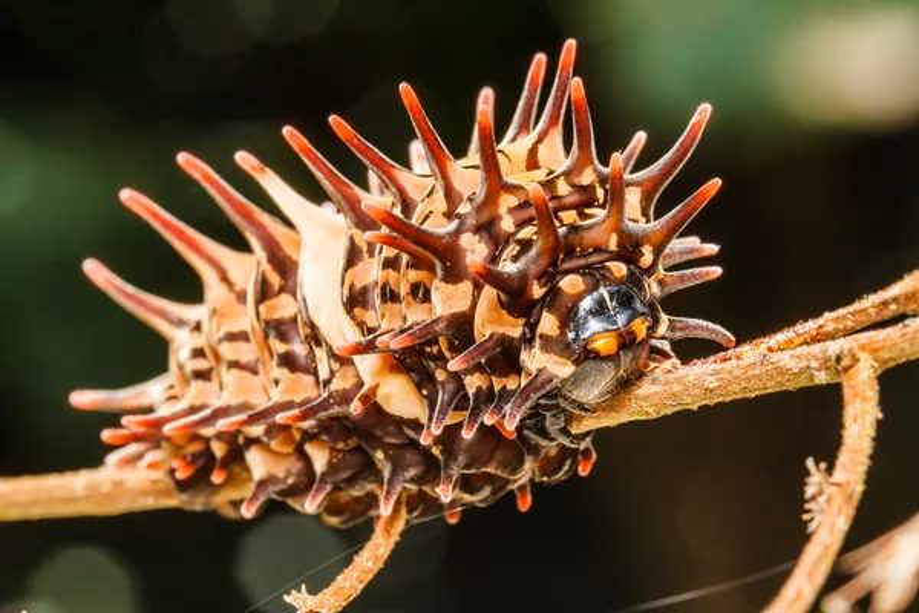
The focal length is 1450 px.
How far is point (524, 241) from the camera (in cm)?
9.9
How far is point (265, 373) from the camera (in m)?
0.116
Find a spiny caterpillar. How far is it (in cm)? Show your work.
Location: (411, 317)
Edge pixels: (103, 432), (719, 184)
Apparent size = √((719 − 103)² + (432 − 184)²) = 664 px
Actual size ≈ 4.8 cm
Distance = focal length × actual size ÷ apparent size = 1450 × 4.8 ÷ 664 = 10.5 cm
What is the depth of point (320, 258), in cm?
11.2
